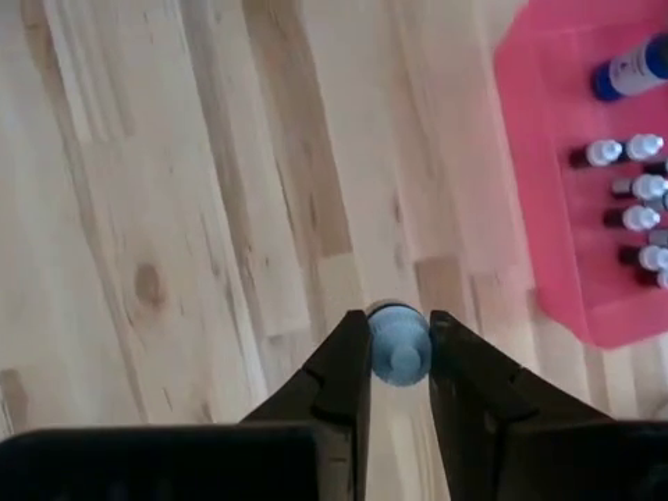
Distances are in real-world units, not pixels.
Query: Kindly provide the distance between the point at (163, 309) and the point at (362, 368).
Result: 0.291 meters
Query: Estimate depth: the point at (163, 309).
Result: 0.335 meters
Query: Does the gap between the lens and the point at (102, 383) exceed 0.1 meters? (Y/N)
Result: Y
